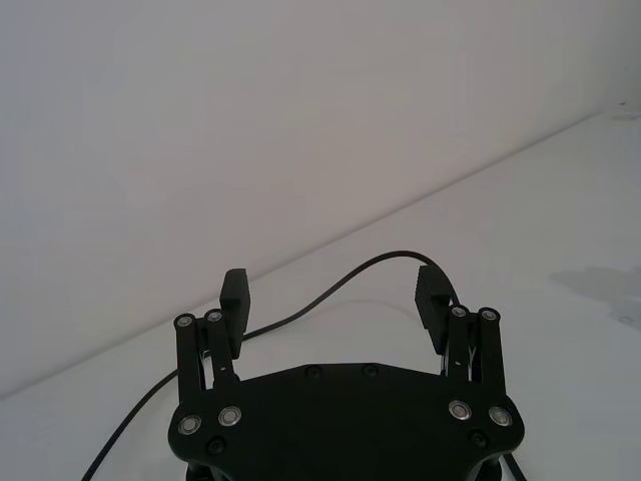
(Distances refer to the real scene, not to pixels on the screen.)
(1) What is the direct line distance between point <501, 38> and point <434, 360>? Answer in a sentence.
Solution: The actual distance between point <501, 38> and point <434, 360> is close to 43.5cm.
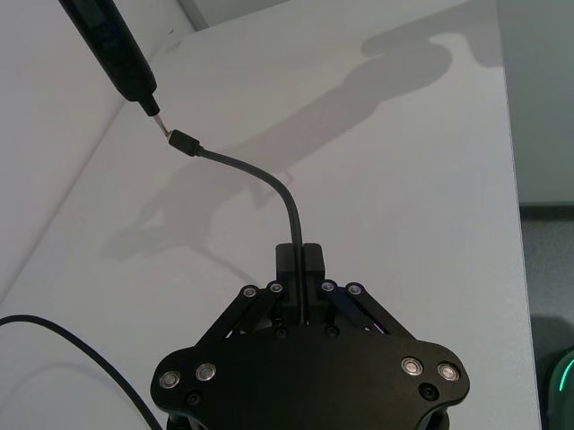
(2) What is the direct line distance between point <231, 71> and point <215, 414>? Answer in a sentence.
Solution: The actual distance between point <231, 71> and point <215, 414> is close to 52.2cm.
